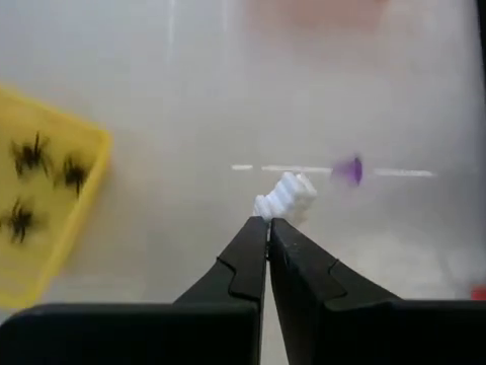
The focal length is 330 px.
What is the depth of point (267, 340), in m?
0.245
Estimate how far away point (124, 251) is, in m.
0.243
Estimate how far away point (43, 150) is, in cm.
24.1
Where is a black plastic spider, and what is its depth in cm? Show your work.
Position in the image: (74, 173)
Opposite edges: (66, 187), (78, 162)
Size in pixels = √((78 - 66)² + (187 - 162)²) = 28 px
Real size ≈ 2.0 cm
Depth = focal length · real size / size in pixels = 330 · 2.0 / 28 = 23.6 cm
